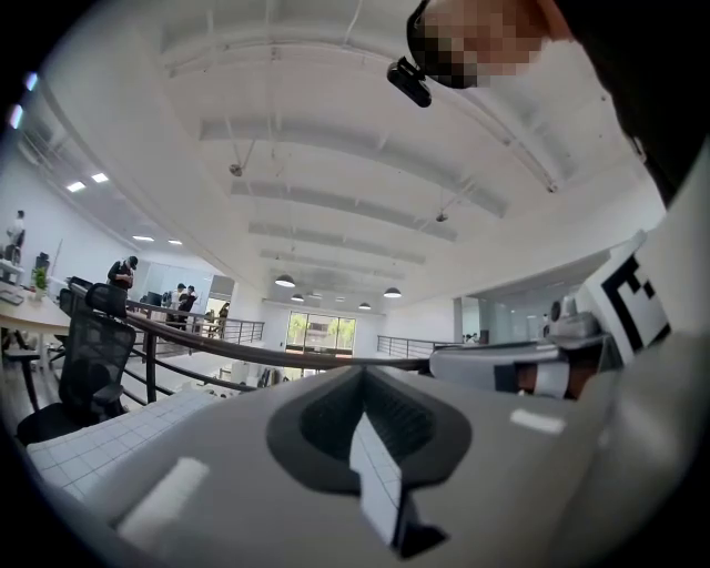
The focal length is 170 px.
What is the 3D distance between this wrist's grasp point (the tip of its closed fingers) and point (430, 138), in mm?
2991

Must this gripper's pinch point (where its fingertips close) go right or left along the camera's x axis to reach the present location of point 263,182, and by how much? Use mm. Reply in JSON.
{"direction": "left", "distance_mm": 1961}

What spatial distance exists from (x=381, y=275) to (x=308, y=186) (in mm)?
3817

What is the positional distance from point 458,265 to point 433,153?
2.931 metres

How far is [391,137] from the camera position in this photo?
195.3 centimetres

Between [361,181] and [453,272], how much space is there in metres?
3.296

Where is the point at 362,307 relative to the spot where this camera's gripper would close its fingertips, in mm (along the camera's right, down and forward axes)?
(119, 921, 6650)

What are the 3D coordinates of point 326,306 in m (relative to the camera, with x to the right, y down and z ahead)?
(-1.342, 0.944, 6.810)

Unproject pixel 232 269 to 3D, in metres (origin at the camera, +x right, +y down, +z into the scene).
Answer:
(-3.355, -0.399, 3.802)

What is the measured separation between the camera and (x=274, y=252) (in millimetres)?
5251

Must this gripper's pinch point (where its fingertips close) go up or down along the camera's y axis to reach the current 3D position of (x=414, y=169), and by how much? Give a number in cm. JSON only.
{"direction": "up", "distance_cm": 191.4}

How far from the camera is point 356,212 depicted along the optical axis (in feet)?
11.434

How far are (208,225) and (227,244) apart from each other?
88.4 centimetres

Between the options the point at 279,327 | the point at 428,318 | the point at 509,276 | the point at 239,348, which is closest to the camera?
the point at 239,348

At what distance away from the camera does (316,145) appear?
1.963 m

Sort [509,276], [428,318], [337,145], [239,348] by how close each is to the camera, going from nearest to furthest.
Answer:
[239,348], [337,145], [509,276], [428,318]

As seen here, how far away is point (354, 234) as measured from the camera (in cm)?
448.9

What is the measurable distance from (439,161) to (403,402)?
324.3 cm

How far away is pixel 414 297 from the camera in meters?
5.452

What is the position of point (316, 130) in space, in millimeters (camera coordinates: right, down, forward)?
(-618, -2247, 1887)

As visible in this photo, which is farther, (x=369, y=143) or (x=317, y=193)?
(x=317, y=193)

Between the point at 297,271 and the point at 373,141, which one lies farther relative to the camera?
the point at 297,271

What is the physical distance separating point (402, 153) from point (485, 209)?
198.9 cm

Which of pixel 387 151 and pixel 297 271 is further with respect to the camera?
pixel 297 271

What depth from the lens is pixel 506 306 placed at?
408.9 centimetres

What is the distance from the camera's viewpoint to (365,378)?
0.326 ft

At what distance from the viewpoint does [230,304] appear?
4.330 metres
